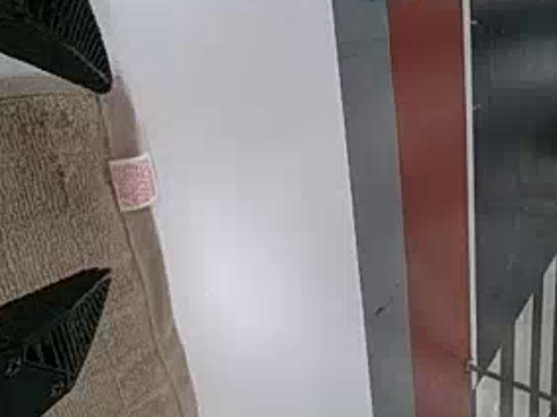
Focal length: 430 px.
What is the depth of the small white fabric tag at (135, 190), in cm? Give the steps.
Real span ≈ 2.6 cm
Edges: (129, 159), (139, 209)
Span in pixels = √((139 − 129)² + (209 − 159)²) = 51 px
Distance = focal length × real span ÷ span in pixels = 430 × 2.6 ÷ 51 = 21.9 cm
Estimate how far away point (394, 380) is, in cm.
230.8
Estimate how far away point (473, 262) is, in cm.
289.8
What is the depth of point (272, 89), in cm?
29.3
